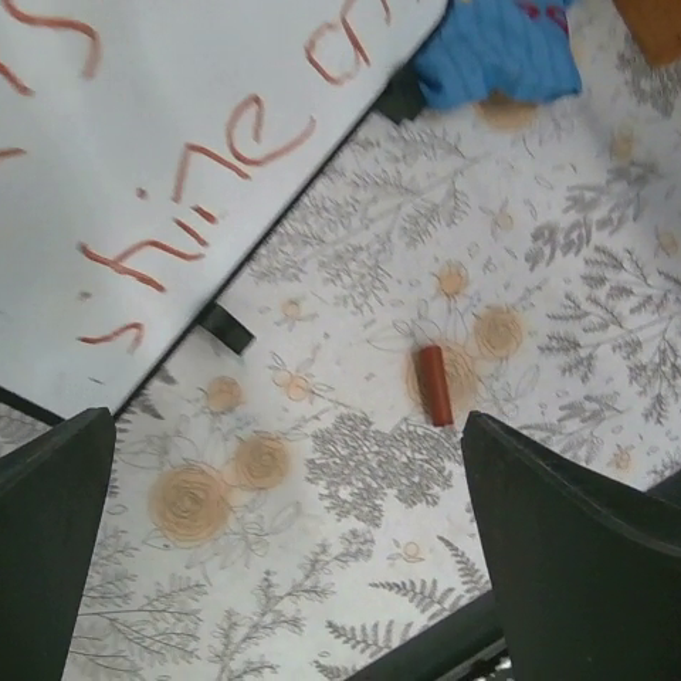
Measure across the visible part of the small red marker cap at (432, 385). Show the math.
True span: about 4.2 cm
Endpoints: (427, 345), (438, 425)
Span in the image = sqrt((438 - 427)^2 + (425 - 345)^2) = 81 px
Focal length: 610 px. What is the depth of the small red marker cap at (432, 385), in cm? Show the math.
Depth = focal length * true span / span in the image = 610 * 4.2 / 81 = 31.6 cm
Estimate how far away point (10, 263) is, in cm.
21.7
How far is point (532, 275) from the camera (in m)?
0.342
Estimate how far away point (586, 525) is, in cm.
8.6
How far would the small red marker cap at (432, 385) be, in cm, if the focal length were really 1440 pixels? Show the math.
Depth = focal length * true span / span in the image = 1440 * 4.2 / 81 = 74.7 cm
